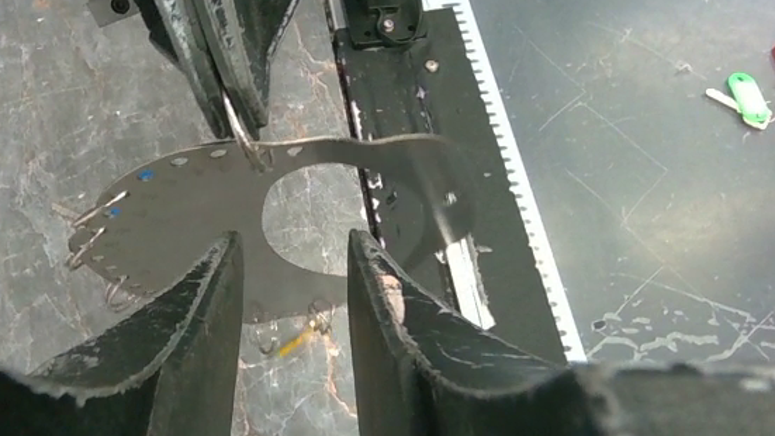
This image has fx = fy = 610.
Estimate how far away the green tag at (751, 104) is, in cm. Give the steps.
Real size ≈ 4.9 cm
Endpoints: (736, 73), (761, 123)
Size in pixels = √((761 − 736)² + (123 − 73)²) = 56 px
Distance = focal length × real size / size in pixels = 610 × 4.9 / 56 = 53.4 cm
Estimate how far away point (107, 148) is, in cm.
50.7
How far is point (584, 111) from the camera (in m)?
0.514
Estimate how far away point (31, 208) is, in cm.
48.5
